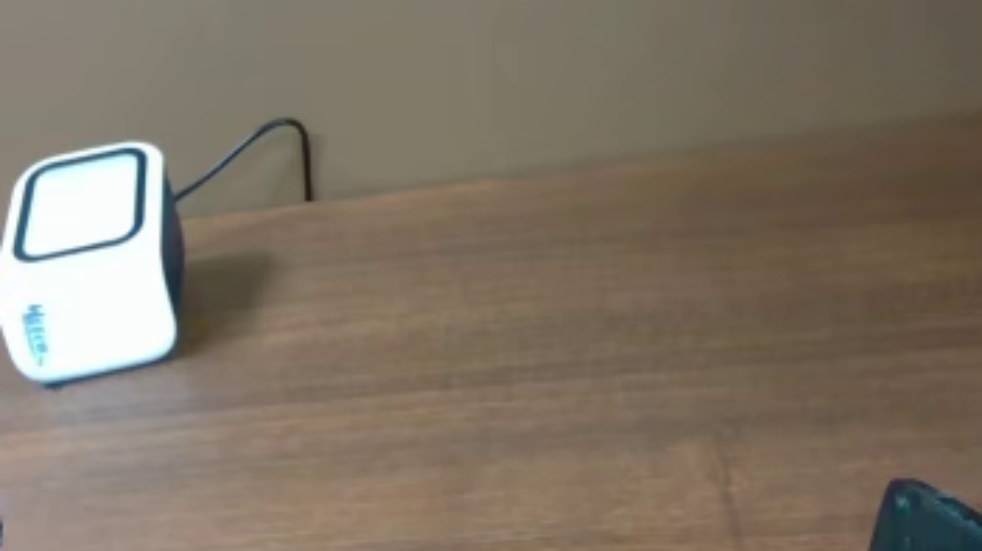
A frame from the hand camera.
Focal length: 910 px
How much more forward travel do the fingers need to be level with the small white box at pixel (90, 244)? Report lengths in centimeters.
35.7 cm
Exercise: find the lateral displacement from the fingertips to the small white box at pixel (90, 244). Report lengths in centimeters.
Left by 18.7 cm
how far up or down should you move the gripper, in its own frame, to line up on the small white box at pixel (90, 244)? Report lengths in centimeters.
Down by 15.9 cm
